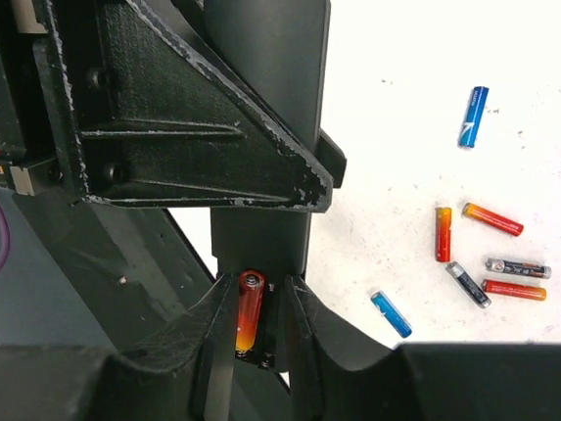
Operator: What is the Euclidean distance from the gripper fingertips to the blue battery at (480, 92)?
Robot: 0.234 metres
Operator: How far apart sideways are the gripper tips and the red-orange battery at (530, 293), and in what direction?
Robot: 0.204 metres right
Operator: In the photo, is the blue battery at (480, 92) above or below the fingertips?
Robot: above
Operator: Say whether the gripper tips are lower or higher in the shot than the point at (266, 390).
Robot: higher
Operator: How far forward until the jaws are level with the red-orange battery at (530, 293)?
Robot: 0.072 metres
